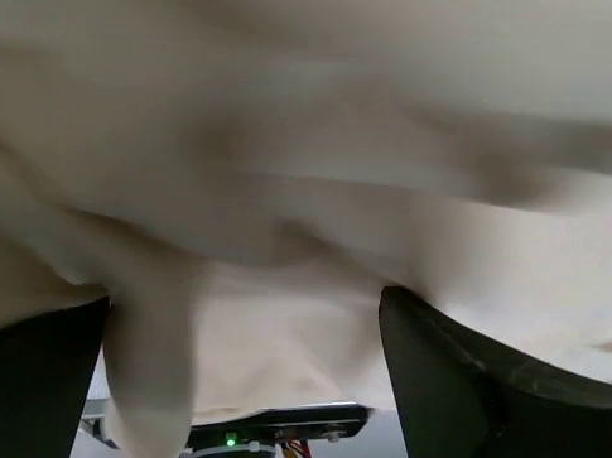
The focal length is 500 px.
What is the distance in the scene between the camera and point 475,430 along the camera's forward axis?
8.6cm

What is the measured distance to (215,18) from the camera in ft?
0.253

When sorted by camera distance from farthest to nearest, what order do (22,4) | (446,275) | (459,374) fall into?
(446,275) > (459,374) > (22,4)

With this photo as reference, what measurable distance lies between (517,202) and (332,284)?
0.048 meters

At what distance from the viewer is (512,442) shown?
0.073 meters

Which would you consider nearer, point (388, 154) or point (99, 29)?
point (99, 29)

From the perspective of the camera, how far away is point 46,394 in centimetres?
10.4

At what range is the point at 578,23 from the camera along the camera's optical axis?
0.279 feet

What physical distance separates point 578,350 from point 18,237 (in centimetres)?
17.2

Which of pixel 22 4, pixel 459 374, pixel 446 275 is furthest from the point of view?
pixel 446 275

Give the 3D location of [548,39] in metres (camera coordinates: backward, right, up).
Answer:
(-0.087, 0.040, 0.031)

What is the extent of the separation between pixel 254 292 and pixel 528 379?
0.068m

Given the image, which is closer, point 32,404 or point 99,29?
point 99,29

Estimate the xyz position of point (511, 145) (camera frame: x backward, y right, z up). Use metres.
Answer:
(-0.105, 0.041, 0.017)

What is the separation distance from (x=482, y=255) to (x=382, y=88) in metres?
0.058

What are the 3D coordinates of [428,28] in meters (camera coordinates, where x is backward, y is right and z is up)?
(-0.083, 0.020, 0.032)

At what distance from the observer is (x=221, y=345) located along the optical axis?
0.468 ft

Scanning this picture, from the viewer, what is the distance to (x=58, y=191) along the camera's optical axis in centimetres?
9.5

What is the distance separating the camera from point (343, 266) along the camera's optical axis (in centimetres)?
12.6

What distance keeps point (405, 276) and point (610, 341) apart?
0.087m

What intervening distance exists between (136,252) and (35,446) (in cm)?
4.6

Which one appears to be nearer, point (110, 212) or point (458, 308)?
point (110, 212)

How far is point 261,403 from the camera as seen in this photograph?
17.2 cm
